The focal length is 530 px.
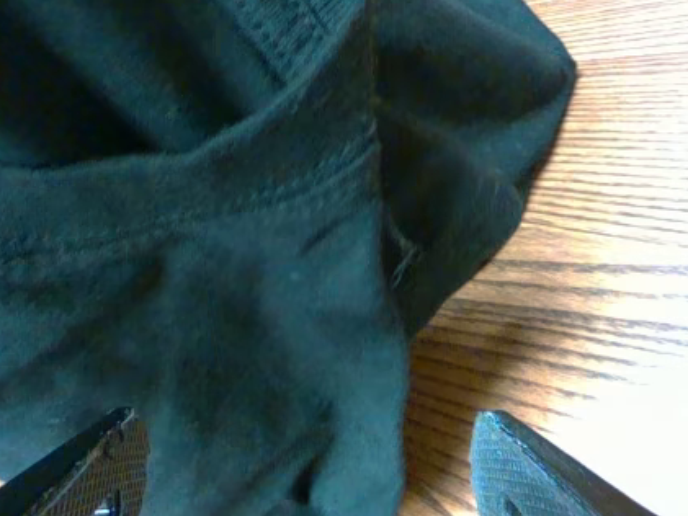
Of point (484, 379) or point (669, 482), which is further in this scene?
point (484, 379)

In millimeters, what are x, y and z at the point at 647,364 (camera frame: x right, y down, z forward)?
(106, 38, 194)

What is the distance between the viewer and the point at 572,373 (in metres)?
0.207

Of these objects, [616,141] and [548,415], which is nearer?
[548,415]

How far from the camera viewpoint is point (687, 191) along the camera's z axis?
0.695ft

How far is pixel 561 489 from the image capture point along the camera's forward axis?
66mm

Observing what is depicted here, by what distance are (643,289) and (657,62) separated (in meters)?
0.110

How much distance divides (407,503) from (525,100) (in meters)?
0.183

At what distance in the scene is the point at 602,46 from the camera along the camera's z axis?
0.264 m

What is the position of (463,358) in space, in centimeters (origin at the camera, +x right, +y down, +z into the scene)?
(5.1, 4.3, 23.5)

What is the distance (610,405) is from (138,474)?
0.167 metres

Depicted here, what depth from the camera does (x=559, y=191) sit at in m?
0.243

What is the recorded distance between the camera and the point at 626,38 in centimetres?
25.8

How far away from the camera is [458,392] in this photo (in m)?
0.230

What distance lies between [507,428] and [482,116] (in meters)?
0.180

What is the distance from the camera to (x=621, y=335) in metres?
0.203

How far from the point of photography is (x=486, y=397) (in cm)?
22.2

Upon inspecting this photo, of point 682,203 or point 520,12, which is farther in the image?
point 520,12

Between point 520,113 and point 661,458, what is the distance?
148 mm

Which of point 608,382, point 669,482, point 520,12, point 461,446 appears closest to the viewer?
point 669,482

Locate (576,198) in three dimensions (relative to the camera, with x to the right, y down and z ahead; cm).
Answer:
(10.1, -2.6, 23.7)

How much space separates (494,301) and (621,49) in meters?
0.136

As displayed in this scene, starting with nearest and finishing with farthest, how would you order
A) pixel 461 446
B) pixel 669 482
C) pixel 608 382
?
pixel 669 482
pixel 608 382
pixel 461 446
